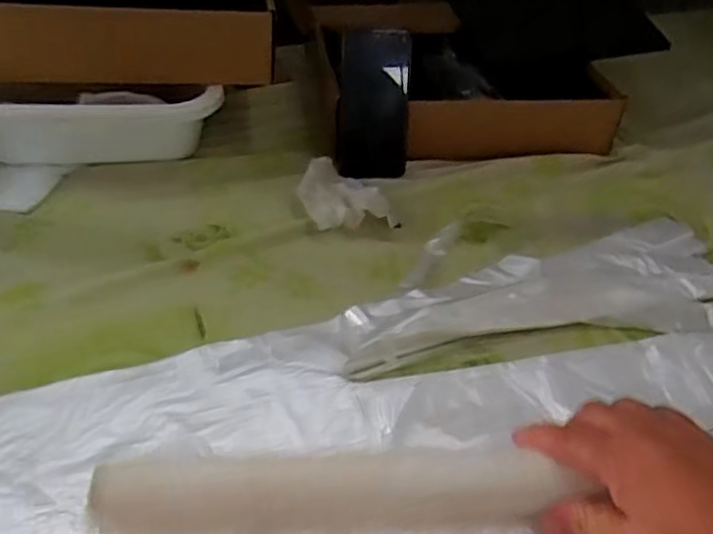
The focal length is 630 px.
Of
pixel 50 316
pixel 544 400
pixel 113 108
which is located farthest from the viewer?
pixel 113 108

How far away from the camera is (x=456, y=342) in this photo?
53.8 centimetres

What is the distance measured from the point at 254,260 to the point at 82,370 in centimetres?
17.9

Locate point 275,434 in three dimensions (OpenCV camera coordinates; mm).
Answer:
(-57, 117, 438)

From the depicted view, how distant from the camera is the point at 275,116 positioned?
2.766 feet

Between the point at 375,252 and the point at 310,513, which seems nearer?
the point at 310,513

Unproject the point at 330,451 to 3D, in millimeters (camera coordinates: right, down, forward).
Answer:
(-18, 126, 430)

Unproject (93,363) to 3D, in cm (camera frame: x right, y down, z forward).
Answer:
(-20.9, 7.7, 49.9)

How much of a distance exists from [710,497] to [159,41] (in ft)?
2.114

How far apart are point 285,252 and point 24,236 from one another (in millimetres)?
250

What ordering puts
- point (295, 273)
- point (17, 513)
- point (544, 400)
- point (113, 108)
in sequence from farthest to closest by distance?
point (113, 108) > point (295, 273) > point (544, 400) > point (17, 513)

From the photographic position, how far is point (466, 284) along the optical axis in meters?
0.590

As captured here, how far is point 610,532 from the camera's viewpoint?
0.358 meters

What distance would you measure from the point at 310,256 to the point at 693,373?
344 mm

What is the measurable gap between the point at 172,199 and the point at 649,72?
2.640ft

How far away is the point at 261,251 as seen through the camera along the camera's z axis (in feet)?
1.990

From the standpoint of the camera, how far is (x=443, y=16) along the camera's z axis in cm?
88.7

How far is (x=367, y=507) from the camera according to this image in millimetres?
401

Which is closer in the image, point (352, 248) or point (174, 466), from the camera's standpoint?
point (174, 466)

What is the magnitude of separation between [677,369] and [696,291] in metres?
0.138

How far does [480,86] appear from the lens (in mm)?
764

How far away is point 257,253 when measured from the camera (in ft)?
1.977
